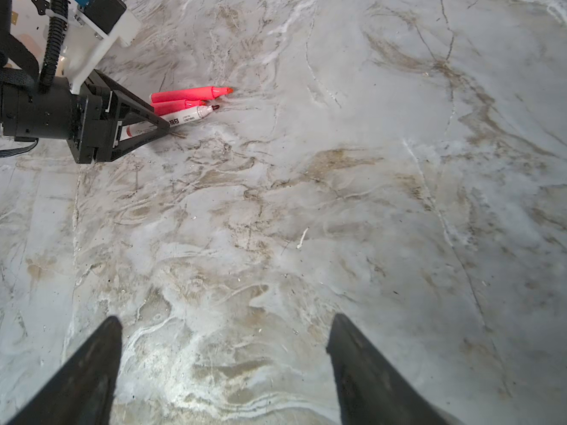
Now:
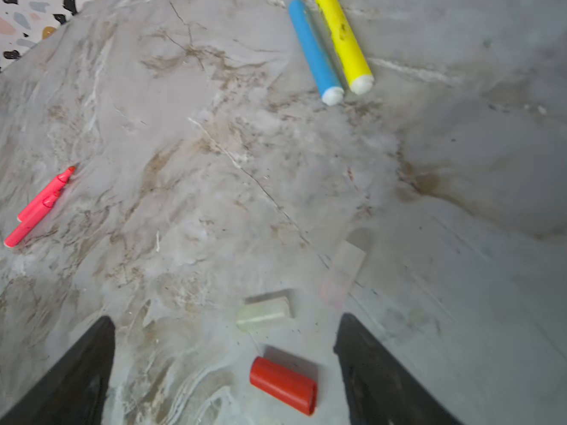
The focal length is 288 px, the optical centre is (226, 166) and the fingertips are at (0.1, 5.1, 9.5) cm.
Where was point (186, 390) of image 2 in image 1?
[275, 402]
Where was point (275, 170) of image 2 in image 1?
[502, 286]
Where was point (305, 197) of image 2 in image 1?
[533, 348]
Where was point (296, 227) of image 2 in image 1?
[501, 367]
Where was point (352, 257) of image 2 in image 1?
out of view
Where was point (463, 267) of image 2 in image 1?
out of view
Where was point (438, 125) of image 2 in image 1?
out of view
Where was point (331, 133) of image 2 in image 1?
out of view
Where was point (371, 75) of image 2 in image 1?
out of view
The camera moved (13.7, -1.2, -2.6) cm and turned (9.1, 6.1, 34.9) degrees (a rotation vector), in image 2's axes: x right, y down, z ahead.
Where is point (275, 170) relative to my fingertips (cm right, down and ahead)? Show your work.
Same point in image 1: (502, 286)
Lens distortion: small
With the camera's turn undone = (502, 286) rotated by (-9.1, -6.1, -34.9) degrees = (486, 160)
Shift in x = 486 - 275 = 211 px
Pixels from centre = 486 - 226 = 260 px
Depth = (focal length * move right - pixels from centre * move ahead) / shift = (288 * 13.7 - 260 * (-2.6)) / 211 = (3945.6 - (-676)) / 211 = 4621.6 / 211 = 21.9 cm
Right of the camera = (x - centre x) * depth / focal length = (275 - 226) * 21.9 / 288 = 3.7 cm
Down from the camera = (y - centre y) * depth / focal length = (170 - 166) * 21.9 / 288 = 0.3 cm
From the fingertips = (right, down, depth) - fingertips = (3.7, 0.3, 21.9) - (0.1, 5.1, 9.5) = (3.6, -4.8, 12.4) cm
Is that point where the fingertips would close? no
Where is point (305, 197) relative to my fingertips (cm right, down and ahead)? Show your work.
Same point in image 1: (533, 348)
Lens distortion: small
With the camera's turn undone = (533, 348) rotated by (-9.1, -6.1, -34.9) degrees = (546, 191)
Shift in x = 546 - 305 = 241 px
Pixels from centre = 546 - 226 = 320 px
Depth = (focal length * move right - pixels from centre * move ahead) / shift = (288 * 13.7 - 320 * (-2.6)) / 241 = (3945.6 - (-832)) / 241 = 4777.6 / 241 = 19.8 cm
Right of the camera = (x - centre x) * depth / focal length = (305 - 226) * 19.8 / 288 = 5.4 cm
Down from the camera = (y - centre y) * depth / focal length = (197 - 166) * 19.8 / 288 = 2.1 cm
From the fingertips = (right, down, depth) - fingertips = (5.4, 2.1, 19.8) - (0.1, 5.1, 9.5) = (5.3, -3.0, 10.3) cm
Is that point where the fingertips would close? no
